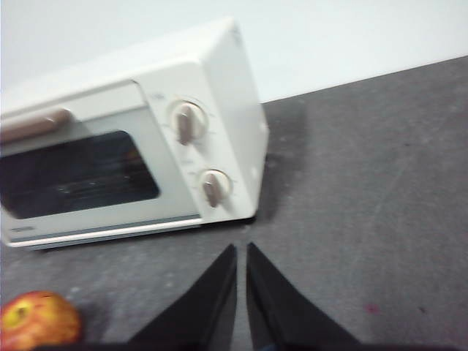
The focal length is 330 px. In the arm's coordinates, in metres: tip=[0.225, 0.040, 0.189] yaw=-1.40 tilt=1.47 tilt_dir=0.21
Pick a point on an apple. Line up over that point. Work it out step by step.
Apple: pixel (39, 320)
Spot straight below the gripper: below the picture
Offset right in the picture ~ -0.215 m
Offset up in the picture ~ 0.099 m
Picture right, in the arm's axes = (cos(yaw), sin(yaw)) = (cos(-1.40), sin(-1.40)) = (0.170, -0.985)
Picture up, in the arm's axes = (-sin(yaw), cos(yaw)) = (0.985, 0.170)
Move = offset right * picture right + offset up * picture up = -0.215 * (0.170, -0.985) + 0.099 * (0.985, 0.170) = (0.061, 0.229) m
Goal = tip + move = (0.225, 0.040) + (0.061, 0.229) = (0.286, 0.269) m
Distance to move = sqrt(0.061**2 + 0.229**2) = 0.237 m
Lined up before the move (within 0.02 m)? 0.237 >= 0.02, so no
